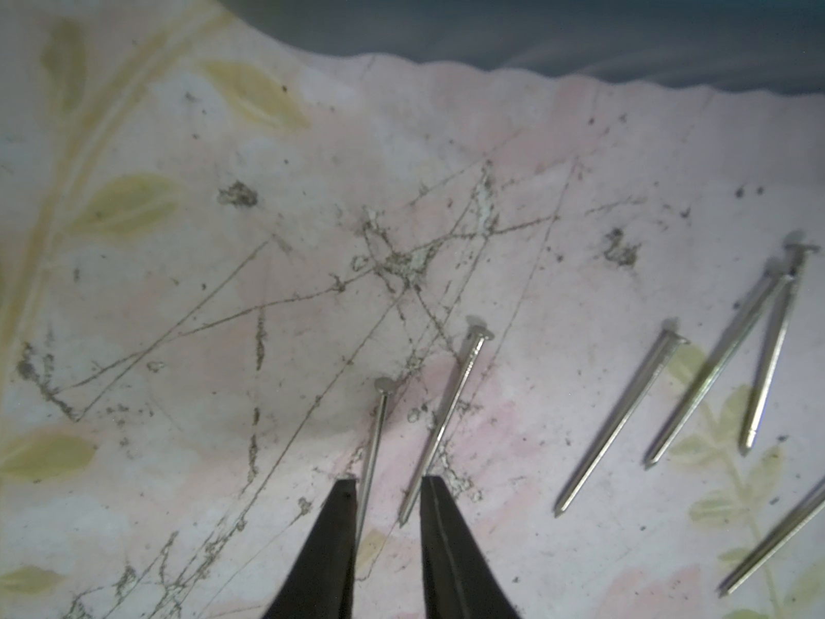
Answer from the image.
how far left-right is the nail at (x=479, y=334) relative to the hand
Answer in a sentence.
Measured left/right from the fingertips, the nail at (x=479, y=334) sits 2.7 centimeters to the right.

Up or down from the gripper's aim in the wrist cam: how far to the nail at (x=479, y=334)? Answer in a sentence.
In the eye-in-hand camera, the up/down gap between the gripper's aim and the nail at (x=479, y=334) is 3.3 centimeters up.

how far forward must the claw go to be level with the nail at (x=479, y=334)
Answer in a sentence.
The along-axis distance from the fingertips to the nail at (x=479, y=334) works out to 2.8 centimeters.

